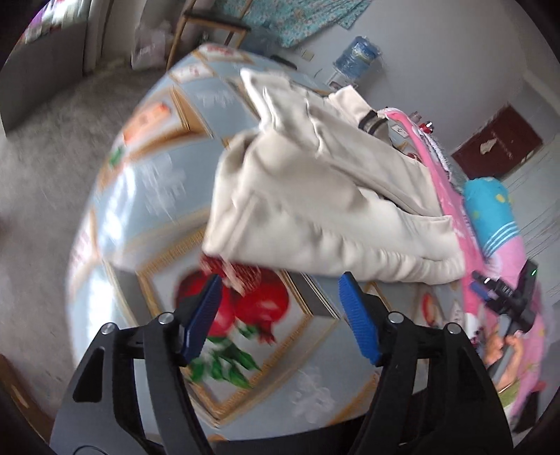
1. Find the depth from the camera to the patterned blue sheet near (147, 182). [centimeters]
The camera sees the patterned blue sheet near (147, 182) at a depth of 14.5 cm.
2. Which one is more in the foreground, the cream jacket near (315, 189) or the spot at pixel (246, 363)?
Out of the cream jacket near (315, 189) and the spot at pixel (246, 363), closest to the camera is the spot at pixel (246, 363).
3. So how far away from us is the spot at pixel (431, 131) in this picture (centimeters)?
Looking through the camera, the spot at pixel (431, 131) is about 95.7 cm away.
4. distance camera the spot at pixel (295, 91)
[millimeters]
The spot at pixel (295, 91) sits 318 mm from the camera.
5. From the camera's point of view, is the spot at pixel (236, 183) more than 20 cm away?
no
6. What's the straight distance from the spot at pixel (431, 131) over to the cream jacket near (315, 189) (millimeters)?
The vector from the spot at pixel (431, 131) to the cream jacket near (315, 189) has a length of 1247 mm.
